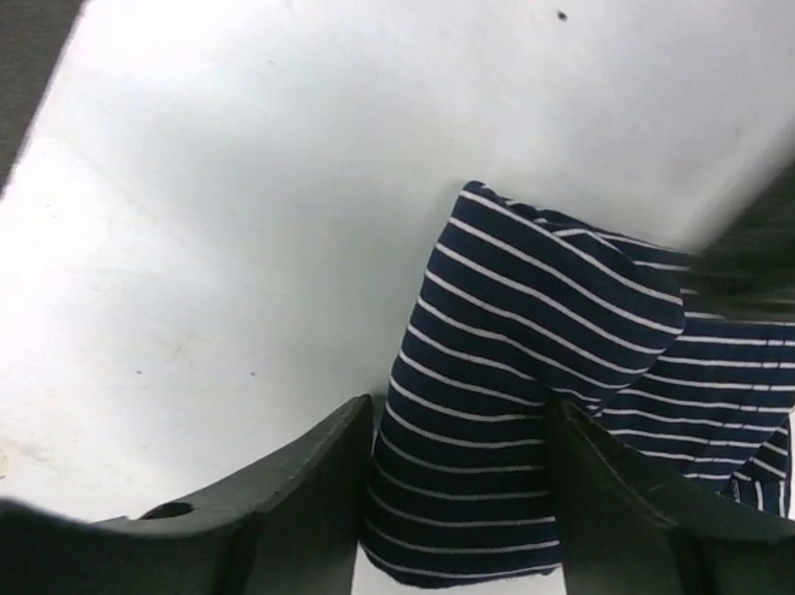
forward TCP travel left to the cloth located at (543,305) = 0.2 inches.
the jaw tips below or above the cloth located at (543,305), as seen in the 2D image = Below.
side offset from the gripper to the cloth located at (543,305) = 0.8 inches right.
